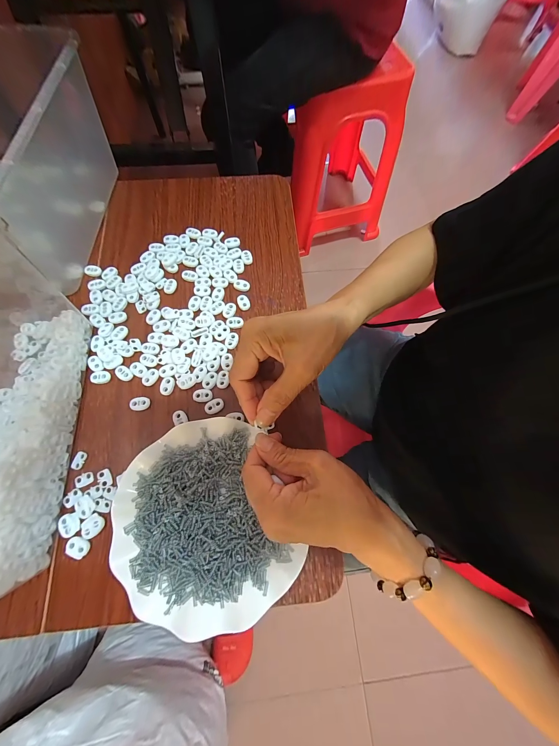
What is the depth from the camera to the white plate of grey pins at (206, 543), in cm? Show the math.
Opposite edges: (206, 419), (206, 640)
Actual size across the line of sight ≈ 22.4 cm
Size in the image = 640 - 419 = 221 px
Focal length ≈ 270 px
Depth = focal length × actual size / size in the image = 270 × 22.4 / 221 = 27.4 cm
